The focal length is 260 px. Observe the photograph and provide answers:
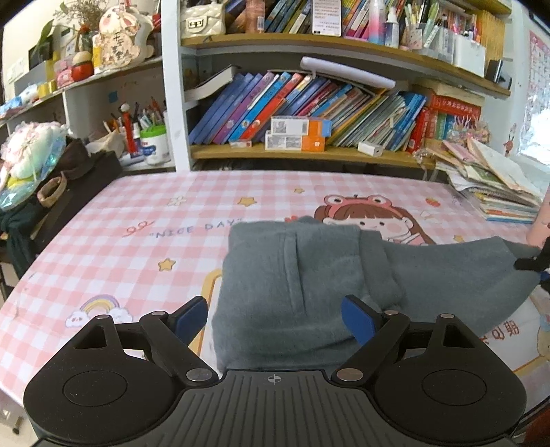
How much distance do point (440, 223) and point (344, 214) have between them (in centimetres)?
19.7

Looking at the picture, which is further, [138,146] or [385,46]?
[138,146]

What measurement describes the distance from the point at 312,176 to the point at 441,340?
1.745 feet

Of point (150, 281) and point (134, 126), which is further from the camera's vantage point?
point (134, 126)

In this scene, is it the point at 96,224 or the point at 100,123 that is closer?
the point at 96,224

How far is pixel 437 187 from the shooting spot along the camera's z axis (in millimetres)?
561

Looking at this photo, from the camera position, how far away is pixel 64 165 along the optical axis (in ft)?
1.483

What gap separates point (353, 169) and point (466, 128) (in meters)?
0.391

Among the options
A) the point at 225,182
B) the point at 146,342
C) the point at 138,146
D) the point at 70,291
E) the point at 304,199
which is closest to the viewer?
the point at 146,342

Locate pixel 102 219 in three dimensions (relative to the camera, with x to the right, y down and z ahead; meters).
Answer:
(-0.344, -0.037, 0.427)

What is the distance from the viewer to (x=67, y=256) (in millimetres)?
334

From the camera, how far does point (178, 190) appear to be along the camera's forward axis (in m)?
0.512

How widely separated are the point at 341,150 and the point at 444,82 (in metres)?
0.393

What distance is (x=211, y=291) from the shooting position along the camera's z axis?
297 millimetres

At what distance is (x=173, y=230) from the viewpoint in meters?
0.397

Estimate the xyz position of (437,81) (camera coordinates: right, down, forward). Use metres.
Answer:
(0.448, -0.433, 0.510)

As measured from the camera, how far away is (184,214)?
0.436 metres

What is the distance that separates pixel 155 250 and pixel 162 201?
0.522 ft

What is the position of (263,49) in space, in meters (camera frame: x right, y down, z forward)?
(-0.032, -0.480, 0.527)

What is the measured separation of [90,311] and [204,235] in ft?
0.676

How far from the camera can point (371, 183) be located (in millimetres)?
553

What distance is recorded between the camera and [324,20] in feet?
1.407

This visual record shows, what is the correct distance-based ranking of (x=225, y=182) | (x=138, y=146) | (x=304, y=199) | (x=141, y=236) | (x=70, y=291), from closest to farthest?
(x=70, y=291), (x=141, y=236), (x=304, y=199), (x=225, y=182), (x=138, y=146)
